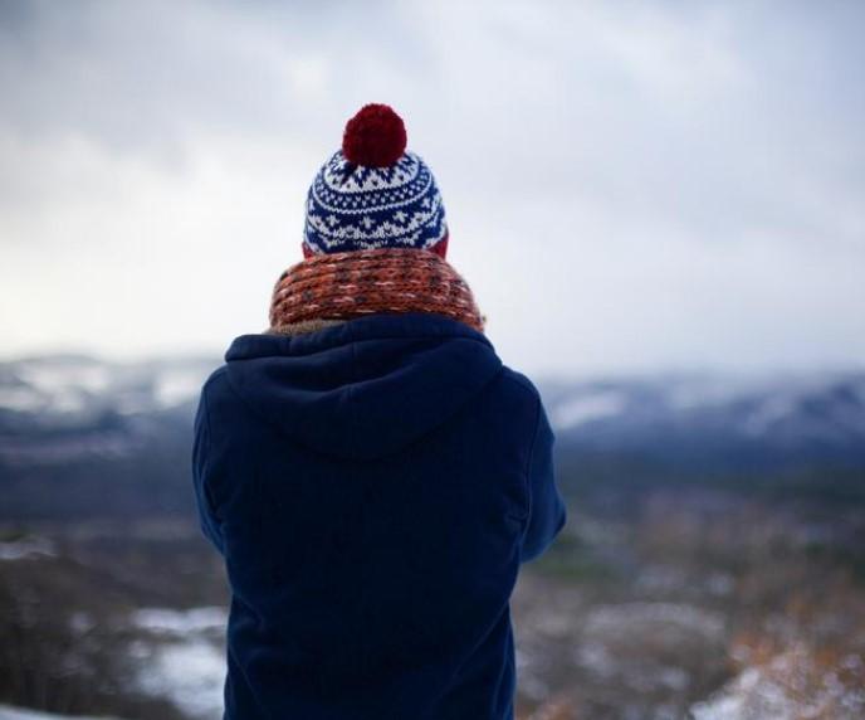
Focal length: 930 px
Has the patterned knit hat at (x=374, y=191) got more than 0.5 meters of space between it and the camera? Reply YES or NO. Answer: YES
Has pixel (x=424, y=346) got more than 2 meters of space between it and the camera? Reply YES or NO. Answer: NO
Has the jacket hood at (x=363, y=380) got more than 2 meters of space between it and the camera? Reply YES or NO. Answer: NO
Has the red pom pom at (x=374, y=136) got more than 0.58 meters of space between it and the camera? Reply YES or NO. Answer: YES
